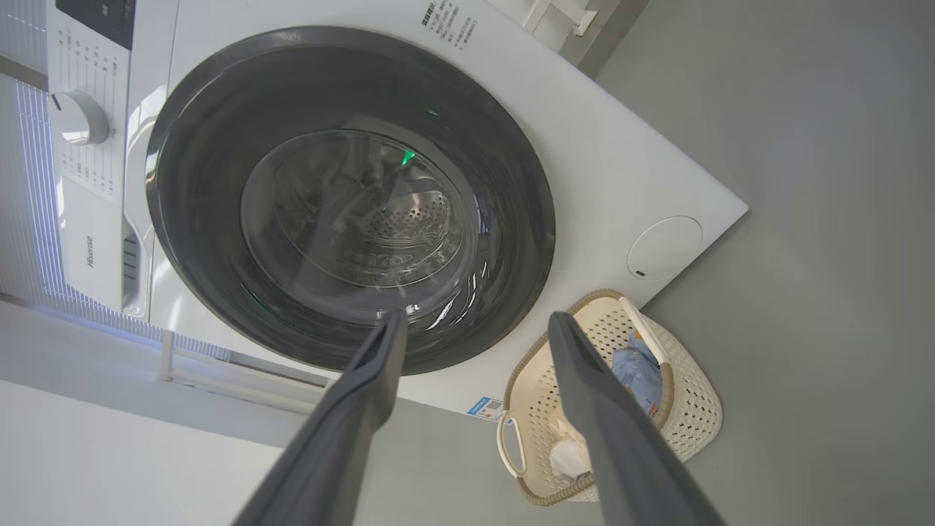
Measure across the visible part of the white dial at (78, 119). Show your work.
Physical span ≈ 5.1 cm
Opposite edges: (77, 91), (80, 145)
Span in the image = √((80 − 77)² + (145 − 91)²) = 54 px
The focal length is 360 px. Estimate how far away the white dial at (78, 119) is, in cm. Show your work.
Distance from the camera = focal length × physical span / span in the image = 360 × 5.1 / 54 = 34.0 cm
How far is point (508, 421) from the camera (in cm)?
58.1
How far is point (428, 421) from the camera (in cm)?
109.3
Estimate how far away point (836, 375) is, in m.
0.353
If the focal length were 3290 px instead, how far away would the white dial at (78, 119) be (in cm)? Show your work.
Distance from the camera = focal length × physical span / span in the image = 3290 × 5.1 / 54 = 310.7 cm
